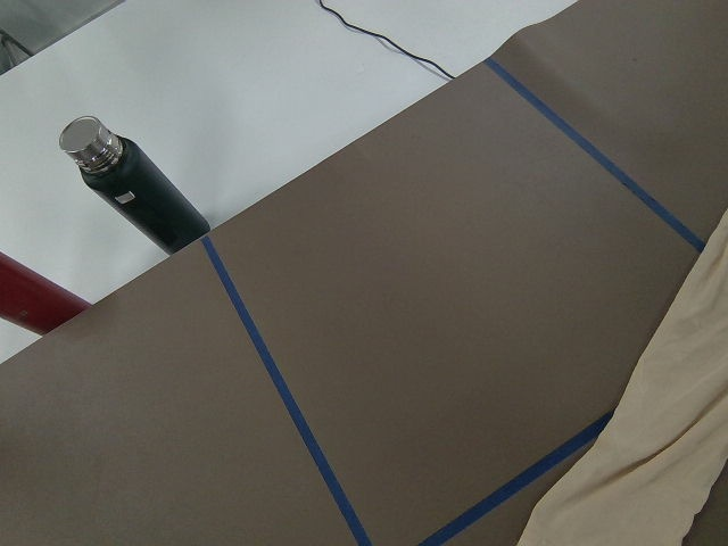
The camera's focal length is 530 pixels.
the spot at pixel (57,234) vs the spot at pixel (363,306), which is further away the spot at pixel (57,234)
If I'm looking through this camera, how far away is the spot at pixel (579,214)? roughly 52.9 centimetres
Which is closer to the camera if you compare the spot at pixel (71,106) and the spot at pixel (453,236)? the spot at pixel (453,236)
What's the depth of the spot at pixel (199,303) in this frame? roughly 57.6 centimetres
